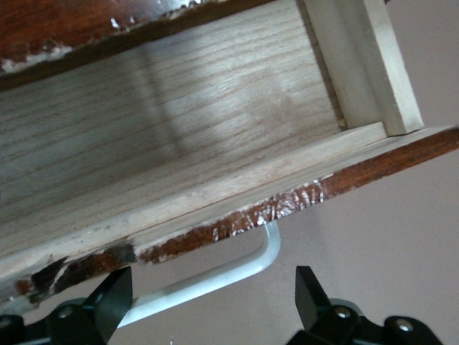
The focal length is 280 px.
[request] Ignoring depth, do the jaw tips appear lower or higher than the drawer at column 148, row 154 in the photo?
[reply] lower
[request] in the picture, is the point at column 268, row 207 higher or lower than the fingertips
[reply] higher
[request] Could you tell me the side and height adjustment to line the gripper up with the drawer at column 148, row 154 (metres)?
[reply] 0.039 left and 0.075 up
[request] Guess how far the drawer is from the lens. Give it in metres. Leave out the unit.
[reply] 0.166
